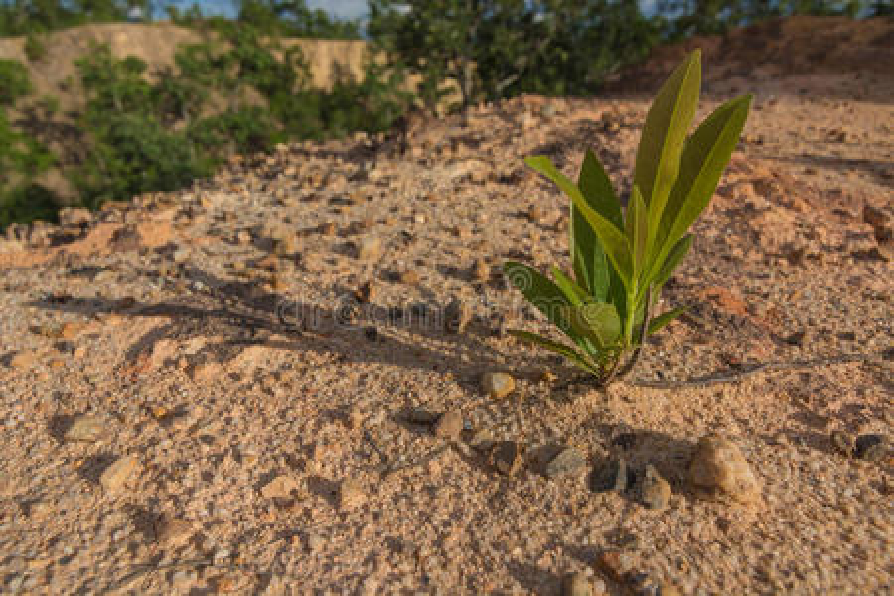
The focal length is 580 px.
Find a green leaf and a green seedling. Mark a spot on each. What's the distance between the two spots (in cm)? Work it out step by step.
Green leaf: at (666, 134), depth: about 26.5 cm
Green seedling: at (632, 229), depth: about 28.5 cm
Offset in the image plane: about 4.2 cm
Depth offset = 28.5 - 26.5 = 2.0 cm
Total distance = sqrt(offset in the image plane^2 + depth offset^2) = sqrt(4.2^2 + 2.0^2) = 4.7 cm
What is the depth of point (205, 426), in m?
0.379
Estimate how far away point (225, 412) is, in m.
0.391
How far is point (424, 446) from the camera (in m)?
0.355
